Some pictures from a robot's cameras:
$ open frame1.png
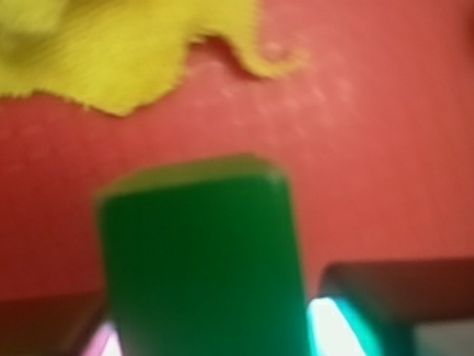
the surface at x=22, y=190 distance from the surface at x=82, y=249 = 23 millimetres
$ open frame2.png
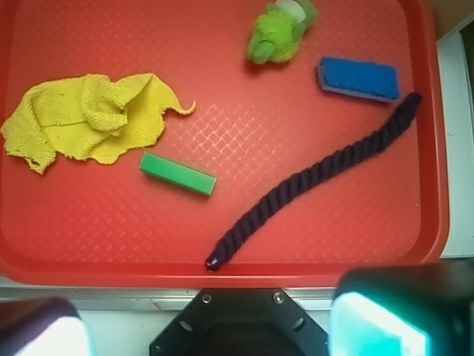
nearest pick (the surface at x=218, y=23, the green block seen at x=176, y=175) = the green block seen at x=176, y=175
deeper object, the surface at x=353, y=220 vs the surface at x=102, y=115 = the surface at x=353, y=220
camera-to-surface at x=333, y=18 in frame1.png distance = 132 millimetres
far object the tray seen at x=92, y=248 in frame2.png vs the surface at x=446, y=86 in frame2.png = the surface at x=446, y=86 in frame2.png
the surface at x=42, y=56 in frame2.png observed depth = 284 millimetres
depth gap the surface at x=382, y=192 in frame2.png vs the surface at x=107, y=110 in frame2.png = 42 millimetres
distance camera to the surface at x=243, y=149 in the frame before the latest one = 134 millimetres
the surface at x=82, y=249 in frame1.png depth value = 132 millimetres
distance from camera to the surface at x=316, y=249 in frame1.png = 141 millimetres
